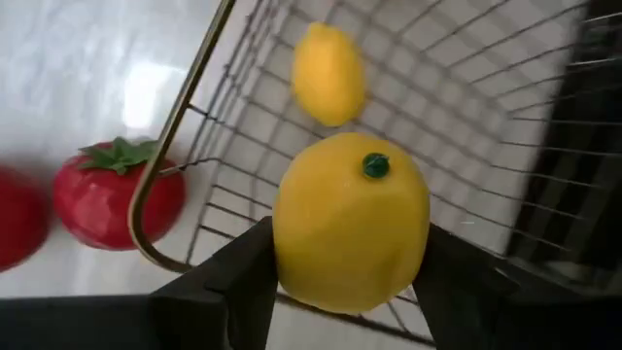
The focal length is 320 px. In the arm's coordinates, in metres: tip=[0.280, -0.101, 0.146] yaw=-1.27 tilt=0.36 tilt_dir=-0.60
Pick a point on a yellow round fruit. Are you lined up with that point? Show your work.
Yellow round fruit: pixel (350, 223)
Going straight down, the gripper lands at: (343, 232)
Offset right in the image ~ -0.010 m (measured in the arm's xy plane; from this camera angle, the point appears right of the landing spot)
Offset up in the image ~ 0.012 m
Image right, in the arm's axes = (cos(yaw), sin(yaw)) = (cos(-1.27), sin(-1.27)) = (0.296, -0.955)
Image up, in the arm's axes = (-sin(yaw), cos(yaw)) = (0.955, 0.296)
Move = offset right * image right + offset up * image up = -0.010 * (0.296, -0.955) + 0.012 * (0.955, 0.296) = (0.009, 0.013) m
Target = tip + move = (0.280, -0.101) + (0.009, 0.013) = (0.289, -0.088) m
Length of the move = sqrt(0.009**2 + 0.013**2) = 0.016 m
Lined up (within 0.02 m)? 0.016 < 0.02, so yes
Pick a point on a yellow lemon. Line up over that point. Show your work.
Yellow lemon: pixel (328, 74)
Going straight down, the gripper lands at: (343, 232)
Offset right in the image ~ 0.026 m (measured in the arm's xy plane; from this camera angle, the point appears left of the landing spot)
Offset up in the image ~ 0.071 m
Image right, in the arm's axes = (cos(yaw), sin(yaw)) = (cos(-1.27), sin(-1.27)) = (0.296, -0.955)
Image up, in the arm's axes = (-sin(yaw), cos(yaw)) = (0.955, 0.296)
Move = offset right * image right + offset up * image up = 0.026 * (0.296, -0.955) + 0.071 * (0.955, 0.296) = (0.076, -0.004) m
Target = tip + move = (0.280, -0.101) + (0.076, -0.004) = (0.356, -0.105) m
Length of the move = sqrt(0.076**2 + (-0.004)**2) = 0.076 m
Already lined up (within 0.02 m)? 0.076 >= 0.02, so no
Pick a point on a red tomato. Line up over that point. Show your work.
Red tomato: pixel (117, 192)
Going straight down, the gripper lands at: (343, 232)
Offset right in the image ~ -0.094 m
Offset up in the image ~ 0.003 m
Image right, in the arm's axes = (cos(yaw), sin(yaw)) = (cos(-1.27), sin(-1.27)) = (0.296, -0.955)
Image up, in the arm's axes = (-sin(yaw), cos(yaw)) = (0.955, 0.296)
Move = offset right * image right + offset up * image up = -0.094 * (0.296, -0.955) + 0.003 * (0.955, 0.296) = (-0.025, 0.091) m
Target = tip + move = (0.280, -0.101) + (-0.025, 0.091) = (0.255, -0.010) m
Length of the move = sqrt((-0.025)**2 + 0.091**2) = 0.094 m
Already lined up (within 0.02 m)? 0.094 >= 0.02, so no
